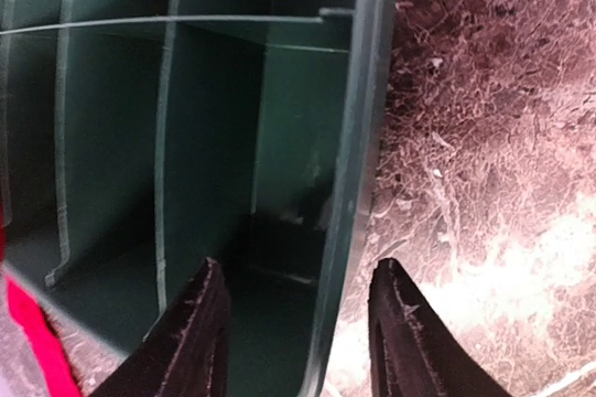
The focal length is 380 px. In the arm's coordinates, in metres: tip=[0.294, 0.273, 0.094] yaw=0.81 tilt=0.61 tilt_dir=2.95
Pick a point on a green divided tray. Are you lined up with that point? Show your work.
Green divided tray: at (172, 43)
Spot straight below the gripper: (371, 196)
Error right in the image ≈ -0.047 m
Error up in the image ≈ 0.057 m
Image right, in the arm's axes = (cos(yaw), sin(yaw)) = (cos(0.81), sin(0.81)) = (0.689, 0.724)
Image up, in the arm's axes = (-sin(yaw), cos(yaw)) = (-0.724, 0.689)
Move = error right · image right + error up · image up = -0.047 · (0.689, 0.724) + 0.057 · (-0.724, 0.689) = (-0.074, 0.005) m
Target = tip + move = (0.294, 0.273) + (-0.074, 0.005) = (0.220, 0.278) m
Distance to move = √((-0.074)² + 0.005²) = 0.074 m
Lined up (within 0.02 m)? 0.074 ≥ 0.02, so no
